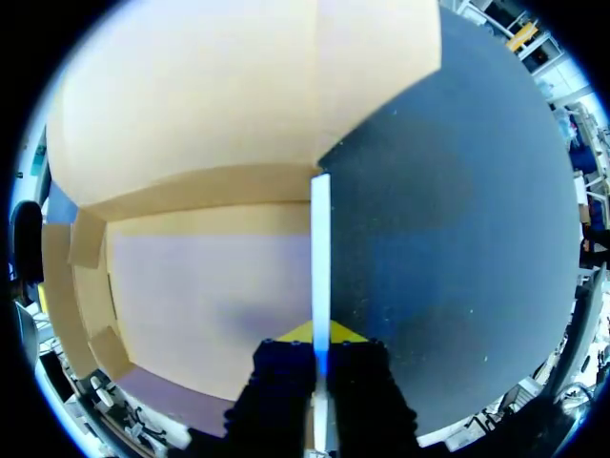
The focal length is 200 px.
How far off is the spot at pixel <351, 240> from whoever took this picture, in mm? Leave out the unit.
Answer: 104
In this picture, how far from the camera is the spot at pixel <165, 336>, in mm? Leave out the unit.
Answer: 103
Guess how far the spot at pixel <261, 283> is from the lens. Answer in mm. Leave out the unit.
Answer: 102
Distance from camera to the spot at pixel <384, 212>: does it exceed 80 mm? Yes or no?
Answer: Yes.
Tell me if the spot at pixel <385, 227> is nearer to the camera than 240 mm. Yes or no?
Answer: Yes.
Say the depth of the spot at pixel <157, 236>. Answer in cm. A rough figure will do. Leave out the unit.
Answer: 10
